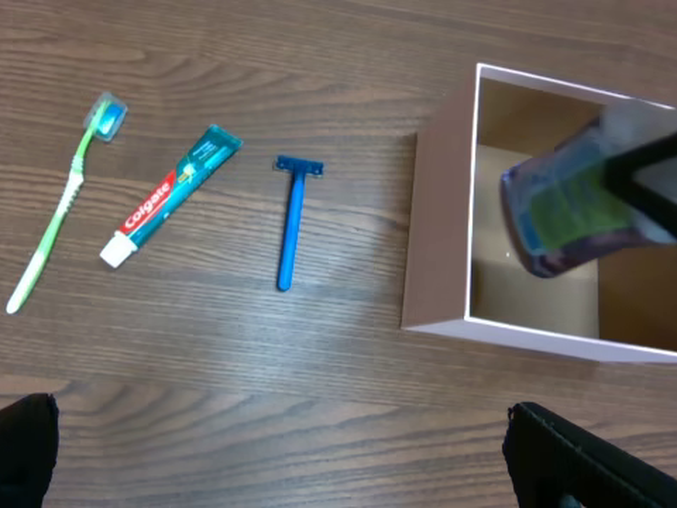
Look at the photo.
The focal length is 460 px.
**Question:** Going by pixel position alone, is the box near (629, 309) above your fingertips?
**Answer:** Yes

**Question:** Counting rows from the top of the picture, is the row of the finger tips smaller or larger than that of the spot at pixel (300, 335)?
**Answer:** Larger

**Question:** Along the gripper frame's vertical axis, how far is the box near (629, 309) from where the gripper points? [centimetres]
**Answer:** Down: 13.4 centimetres

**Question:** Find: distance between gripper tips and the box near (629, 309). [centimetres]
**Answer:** Roughly 40.2 centimetres

